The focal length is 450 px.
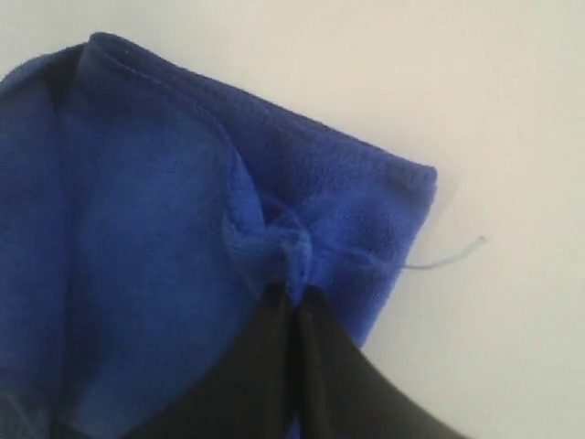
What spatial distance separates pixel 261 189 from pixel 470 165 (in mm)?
65

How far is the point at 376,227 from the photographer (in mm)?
136

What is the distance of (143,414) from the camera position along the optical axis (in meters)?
0.148

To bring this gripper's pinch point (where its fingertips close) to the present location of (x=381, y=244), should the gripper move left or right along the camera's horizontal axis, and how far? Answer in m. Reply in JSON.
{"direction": "right", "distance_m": 0.028}

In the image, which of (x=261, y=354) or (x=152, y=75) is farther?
(x=152, y=75)

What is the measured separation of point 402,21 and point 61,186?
0.448 ft

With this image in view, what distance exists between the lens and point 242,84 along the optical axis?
0.169 metres

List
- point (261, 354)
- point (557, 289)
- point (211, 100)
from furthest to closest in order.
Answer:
point (211, 100), point (557, 289), point (261, 354)

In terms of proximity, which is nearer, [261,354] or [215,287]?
[261,354]

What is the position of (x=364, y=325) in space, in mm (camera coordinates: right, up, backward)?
(22, -37, -138)

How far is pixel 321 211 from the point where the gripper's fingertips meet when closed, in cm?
3.5

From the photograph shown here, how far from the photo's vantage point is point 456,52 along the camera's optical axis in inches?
5.55

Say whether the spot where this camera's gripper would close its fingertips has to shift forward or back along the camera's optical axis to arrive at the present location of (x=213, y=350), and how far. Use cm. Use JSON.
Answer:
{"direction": "forward", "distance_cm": 2.4}

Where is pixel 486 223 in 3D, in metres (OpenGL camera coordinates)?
(0.058, -0.006, -0.136)

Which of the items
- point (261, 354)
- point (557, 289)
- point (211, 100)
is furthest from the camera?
point (211, 100)

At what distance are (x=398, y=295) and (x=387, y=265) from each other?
0.013m

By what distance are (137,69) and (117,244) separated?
0.065 meters

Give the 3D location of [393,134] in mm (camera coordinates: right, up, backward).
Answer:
(33, 22, -147)

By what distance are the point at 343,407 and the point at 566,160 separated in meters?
0.103

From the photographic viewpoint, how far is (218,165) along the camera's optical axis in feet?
0.504

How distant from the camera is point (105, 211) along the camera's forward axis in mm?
165

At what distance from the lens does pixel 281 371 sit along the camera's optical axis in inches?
3.09

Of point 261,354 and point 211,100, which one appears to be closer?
point 261,354

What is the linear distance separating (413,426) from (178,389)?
4.12 inches

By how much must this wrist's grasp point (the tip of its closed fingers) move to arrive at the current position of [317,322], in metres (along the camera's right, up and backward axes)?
(0.006, 0.007, 0.026)

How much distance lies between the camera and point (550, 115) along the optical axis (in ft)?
0.429

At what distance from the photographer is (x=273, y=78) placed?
6.46 inches
